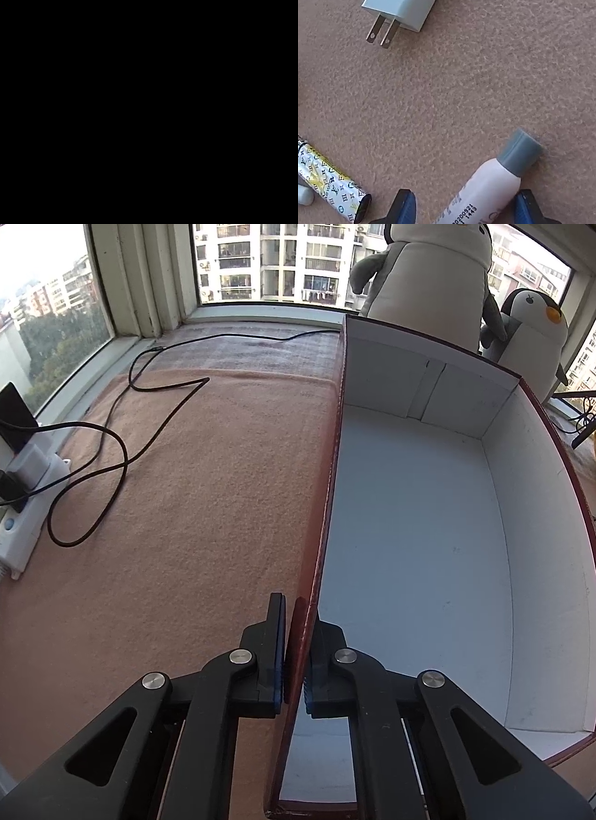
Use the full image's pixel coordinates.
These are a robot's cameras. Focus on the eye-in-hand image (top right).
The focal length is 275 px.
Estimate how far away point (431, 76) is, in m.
0.14
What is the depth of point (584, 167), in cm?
11.2
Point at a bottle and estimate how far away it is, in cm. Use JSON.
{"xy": [478, 208], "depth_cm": 10.8}
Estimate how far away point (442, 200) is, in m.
0.13
